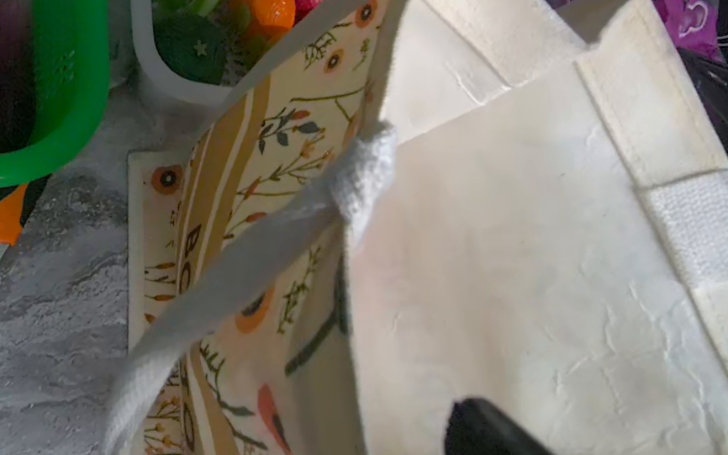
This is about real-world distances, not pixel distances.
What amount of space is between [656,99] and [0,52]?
34.7 centimetres

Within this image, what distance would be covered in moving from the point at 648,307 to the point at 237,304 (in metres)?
0.198

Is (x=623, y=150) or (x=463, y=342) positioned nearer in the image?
(x=623, y=150)

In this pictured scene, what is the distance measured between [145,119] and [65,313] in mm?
148

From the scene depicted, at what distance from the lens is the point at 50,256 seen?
0.343m

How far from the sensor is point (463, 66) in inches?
9.14

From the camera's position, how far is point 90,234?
0.363 metres

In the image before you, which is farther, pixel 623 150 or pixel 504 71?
pixel 623 150

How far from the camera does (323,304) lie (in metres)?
0.145

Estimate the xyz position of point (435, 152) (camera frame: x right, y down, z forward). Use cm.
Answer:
(3.2, -3.6, 30.3)

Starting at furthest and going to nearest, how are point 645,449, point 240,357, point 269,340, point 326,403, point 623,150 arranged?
point 645,449, point 623,150, point 240,357, point 269,340, point 326,403

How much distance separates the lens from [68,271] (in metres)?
0.348

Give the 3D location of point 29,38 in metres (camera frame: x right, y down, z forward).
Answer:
(-0.225, -0.118, 0.331)

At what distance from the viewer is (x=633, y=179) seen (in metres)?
0.279

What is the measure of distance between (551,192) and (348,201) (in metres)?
0.173

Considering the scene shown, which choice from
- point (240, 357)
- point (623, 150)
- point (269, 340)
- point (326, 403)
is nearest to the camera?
point (326, 403)

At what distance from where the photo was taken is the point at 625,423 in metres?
0.328

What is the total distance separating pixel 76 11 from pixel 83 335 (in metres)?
0.196

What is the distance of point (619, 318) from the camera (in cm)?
30.6

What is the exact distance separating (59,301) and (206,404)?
163mm

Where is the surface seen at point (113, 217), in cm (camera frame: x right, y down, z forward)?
(-17.5, -0.4, 37.7)

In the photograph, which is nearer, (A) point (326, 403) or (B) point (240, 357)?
(A) point (326, 403)

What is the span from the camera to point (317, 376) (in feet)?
0.476
